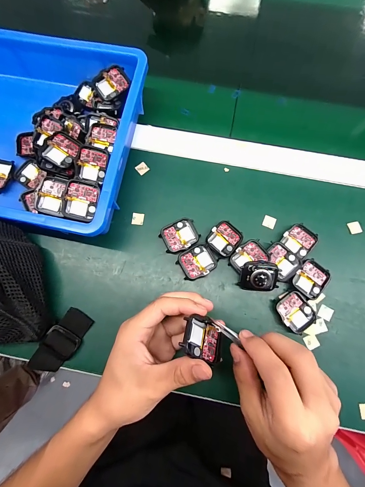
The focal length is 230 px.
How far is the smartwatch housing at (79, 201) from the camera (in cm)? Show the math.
Opposite edges: (85, 183), (75, 220)
True span ≈ 4.3 cm
Apparent span = √((85 − 75)² + (220 − 183)²) = 38 px
Depth = focal length × true span ÷ apparent span = 230 × 4.3 ÷ 38 = 26.0 cm
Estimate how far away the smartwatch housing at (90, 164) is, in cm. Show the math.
Opposite edges: (96, 148), (87, 182)
True span ≈ 4.1 cm
Apparent span = √((96 − 87)² + (182 − 148)²) = 35 px
Depth = focal length × true span ÷ apparent span = 230 × 4.1 ÷ 35 = 26.9 cm
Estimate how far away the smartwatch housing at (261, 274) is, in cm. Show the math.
Opposite edges: (240, 276), (277, 276)
True span ≈ 4.6 cm
Apparent span = 277 − 240 = 37 px
Depth = focal length × true span ÷ apparent span = 230 × 4.6 ÷ 37 = 28.6 cm
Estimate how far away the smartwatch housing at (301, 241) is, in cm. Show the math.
Opposite edges: (286, 230), (311, 249)
True span ≈ 4.0 cm
Apparent span = √((311 − 286)² + (249 − 230)²) = 31 px
Depth = focal length × true span ÷ apparent span = 230 × 4.0 ÷ 31 = 29.7 cm
